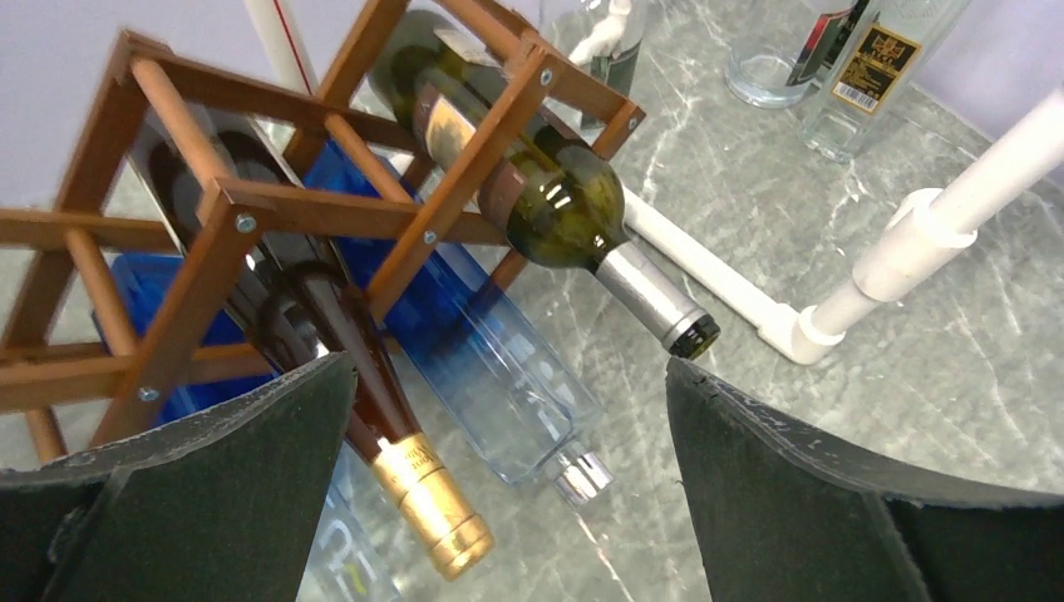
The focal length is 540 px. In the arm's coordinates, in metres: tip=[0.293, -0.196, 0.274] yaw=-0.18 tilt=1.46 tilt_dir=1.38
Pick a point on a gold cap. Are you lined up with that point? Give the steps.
Gold cap: pixel (452, 529)
Spot straight below the gripper: (500, 535)
Gap right in the picture: about -0.021 m
Gap up in the picture: about -0.022 m
Picture right, in the arm's axes = (cos(yaw), sin(yaw)) = (cos(-0.18), sin(-0.18)) = (0.984, -0.179)
Picture up, in the arm's axes = (-sin(yaw), cos(yaw)) = (0.179, 0.984)
Move = gap right * picture right + gap up * picture up = -0.021 * (0.984, -0.179) + (-0.022) * (0.179, 0.984) = (-0.025, -0.018) m
Goal = tip + move = (0.293, -0.196) + (-0.025, -0.018) = (0.268, -0.214) m
Distance to move = sqrt((-0.025)^2 + (-0.018)^2) = 0.031 m
Lined up (within 0.02 m)? 0.031 >= 0.02, so no
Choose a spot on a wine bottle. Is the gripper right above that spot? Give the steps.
Wine bottle: pixel (300, 314)
Spot straight below the gripper: (500, 535)
Gap right in the picture: about -0.104 m
Gap up in the picture: about 0.075 m
Picture right, in the arm's axes = (cos(yaw), sin(yaw)) = (cos(-0.18), sin(-0.18)) = (0.984, -0.179)
Picture up, in the arm's axes = (-sin(yaw), cos(yaw)) = (0.179, 0.984)
Move = gap right * picture right + gap up * picture up = -0.104 * (0.984, -0.179) + 0.075 * (0.179, 0.984) = (-0.089, 0.092) m
Goal = tip + move = (0.293, -0.196) + (-0.089, 0.092) = (0.204, -0.104) m
Distance to move = sqrt((-0.089)^2 + 0.092^2) = 0.128 m
Lined up (within 0.02 m)? 0.128 >= 0.02, so no
